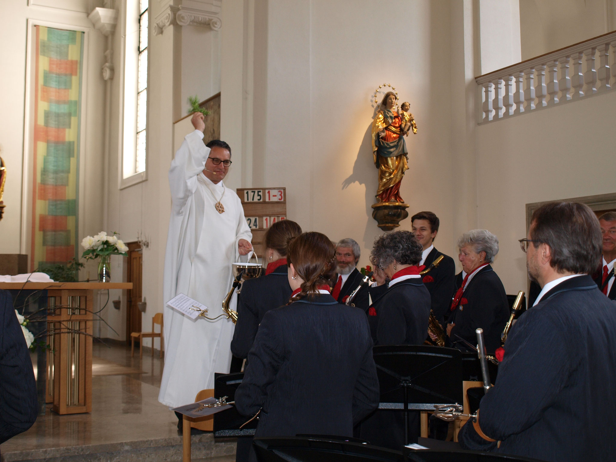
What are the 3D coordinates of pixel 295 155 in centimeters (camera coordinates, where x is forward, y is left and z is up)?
(788, 16, 98)

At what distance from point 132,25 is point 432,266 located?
39.5 feet

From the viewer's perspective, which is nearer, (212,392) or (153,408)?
(212,392)

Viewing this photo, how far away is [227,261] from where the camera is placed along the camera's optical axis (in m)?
4.62

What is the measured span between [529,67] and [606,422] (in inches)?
286

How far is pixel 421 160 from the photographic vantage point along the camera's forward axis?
8.73 m

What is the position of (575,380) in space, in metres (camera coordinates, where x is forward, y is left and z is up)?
(1.66, -0.73, -0.41)

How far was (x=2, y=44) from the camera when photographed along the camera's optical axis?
1427 cm

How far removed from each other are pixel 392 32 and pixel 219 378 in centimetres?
702

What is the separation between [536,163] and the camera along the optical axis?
789cm

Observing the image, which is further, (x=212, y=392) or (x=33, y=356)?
(x=33, y=356)

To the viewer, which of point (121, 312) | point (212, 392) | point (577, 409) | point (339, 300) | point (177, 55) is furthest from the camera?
point (121, 312)

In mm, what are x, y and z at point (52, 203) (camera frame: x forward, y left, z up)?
(14734, 6215, 663)

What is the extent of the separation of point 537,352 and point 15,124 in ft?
49.2

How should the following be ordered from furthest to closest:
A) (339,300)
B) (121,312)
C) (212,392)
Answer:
(121,312) > (339,300) > (212,392)

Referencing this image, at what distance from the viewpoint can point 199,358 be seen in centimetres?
442

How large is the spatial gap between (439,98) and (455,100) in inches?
8.8

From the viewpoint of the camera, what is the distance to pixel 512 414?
165 cm

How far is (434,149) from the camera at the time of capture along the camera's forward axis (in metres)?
8.80

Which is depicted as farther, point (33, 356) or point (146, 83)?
point (146, 83)

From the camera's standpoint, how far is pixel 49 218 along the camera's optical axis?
48.0 feet

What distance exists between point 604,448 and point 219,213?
3396 millimetres

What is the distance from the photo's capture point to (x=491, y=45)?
29.1 feet
